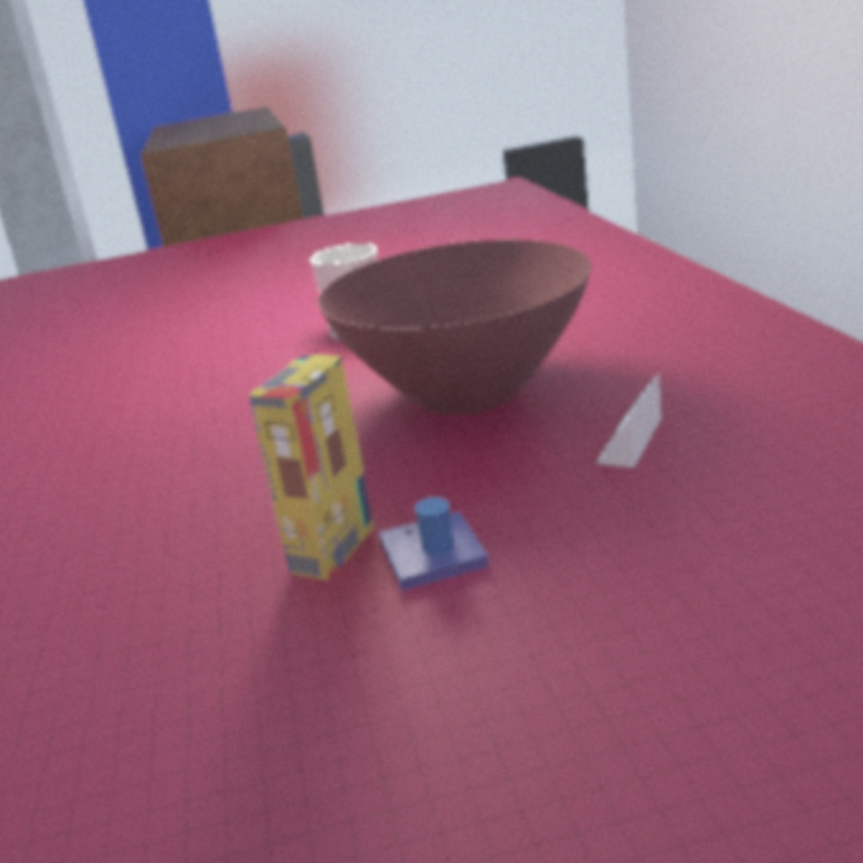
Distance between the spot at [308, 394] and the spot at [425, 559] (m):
0.140
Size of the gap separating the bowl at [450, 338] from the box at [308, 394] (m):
0.115
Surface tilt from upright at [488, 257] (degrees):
22
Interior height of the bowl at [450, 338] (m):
0.114
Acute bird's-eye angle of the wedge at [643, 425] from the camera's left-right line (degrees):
64
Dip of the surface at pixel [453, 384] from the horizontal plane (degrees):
53
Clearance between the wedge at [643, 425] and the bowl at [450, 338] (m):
0.087
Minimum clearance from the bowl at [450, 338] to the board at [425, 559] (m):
0.142
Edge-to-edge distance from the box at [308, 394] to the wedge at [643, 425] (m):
0.187
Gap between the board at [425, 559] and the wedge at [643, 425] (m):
0.129
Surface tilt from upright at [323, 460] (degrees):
0
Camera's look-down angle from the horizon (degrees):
26
